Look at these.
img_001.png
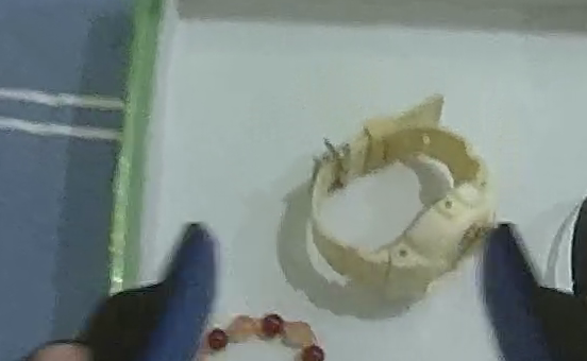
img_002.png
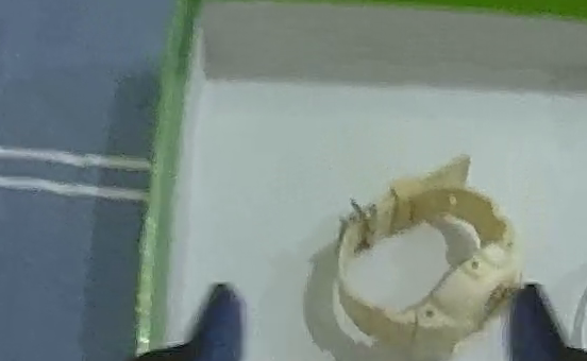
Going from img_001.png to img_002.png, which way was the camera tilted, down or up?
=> up
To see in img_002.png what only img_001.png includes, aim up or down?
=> down
